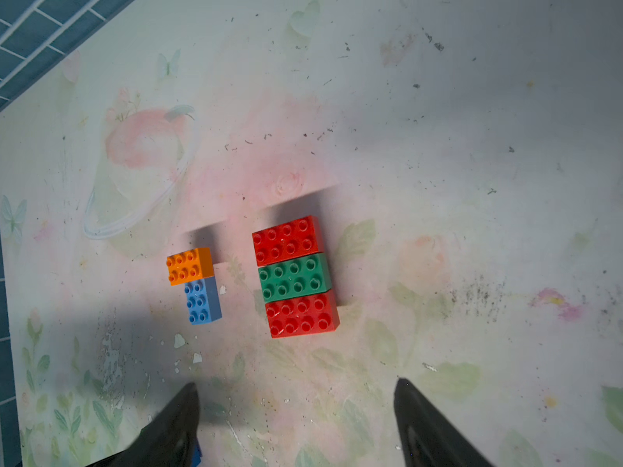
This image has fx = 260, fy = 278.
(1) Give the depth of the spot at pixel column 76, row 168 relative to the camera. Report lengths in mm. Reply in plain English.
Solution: In this image, the depth of the spot at pixel column 76, row 168 is roughly 421 mm.
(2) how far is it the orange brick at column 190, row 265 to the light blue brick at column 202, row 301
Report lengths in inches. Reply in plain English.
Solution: Going straight from the orange brick at column 190, row 265 to the light blue brick at column 202, row 301 covers 1.6 in.
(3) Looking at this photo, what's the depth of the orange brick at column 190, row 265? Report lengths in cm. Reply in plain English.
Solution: The orange brick at column 190, row 265 is at a depth of 28.2 cm.
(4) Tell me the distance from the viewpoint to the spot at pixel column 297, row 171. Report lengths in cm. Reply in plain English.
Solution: From the viewpoint of this photo, the spot at pixel column 297, row 171 is 28.3 cm away.
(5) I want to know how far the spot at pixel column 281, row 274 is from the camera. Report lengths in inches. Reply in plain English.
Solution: The estimated depth of the spot at pixel column 281, row 274 from the camera is 9.4 in.
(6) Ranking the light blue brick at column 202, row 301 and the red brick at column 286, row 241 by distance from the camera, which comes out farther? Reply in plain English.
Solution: Of the light blue brick at column 202, row 301 and the red brick at column 286, row 241, the camera is farther from the light blue brick.
